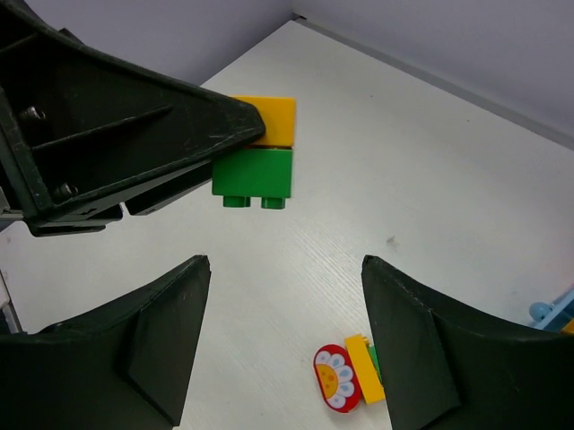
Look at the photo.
Question: How far laterally do the gripper fingers have to travel to be aligned with the square green brick @ 254,172 in mm? Format: JSON Positive means left.
Answer: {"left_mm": 12}

Question: Along the line the hand is pointing, how far ahead of the fingertips does the square green brick @ 254,172 lie in mm? Format: JSON
Answer: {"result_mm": 22}

Question: How far left or right should I steer the arm to line up with the yellow brick @ 373,393 in mm? Format: JSON Count left as positive.
Answer: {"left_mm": -85}

Question: How far is the yellow brick @ 373,393 in front of your fingers, counting only the direction they point in mm? Format: JSON
Answer: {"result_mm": 8}

